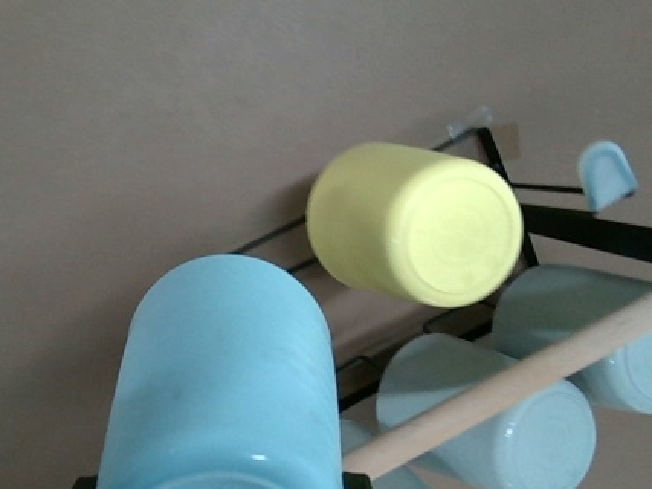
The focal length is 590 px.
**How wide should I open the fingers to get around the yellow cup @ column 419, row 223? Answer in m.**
Side to side, the width of the yellow cup @ column 419, row 223 is about 0.060 m.

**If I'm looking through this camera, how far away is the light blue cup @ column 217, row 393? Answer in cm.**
Looking through the camera, the light blue cup @ column 217, row 393 is about 13.9 cm away.

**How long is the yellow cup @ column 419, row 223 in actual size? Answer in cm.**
Based on the photo, the length of the yellow cup @ column 419, row 223 is estimated at 10.0 cm.

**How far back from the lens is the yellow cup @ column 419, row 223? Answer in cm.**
The depth of the yellow cup @ column 419, row 223 is 22.1 cm.

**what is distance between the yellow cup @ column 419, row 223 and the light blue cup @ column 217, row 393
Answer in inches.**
Going straight from the yellow cup @ column 419, row 223 to the light blue cup @ column 217, row 393 covers 4.6 in.

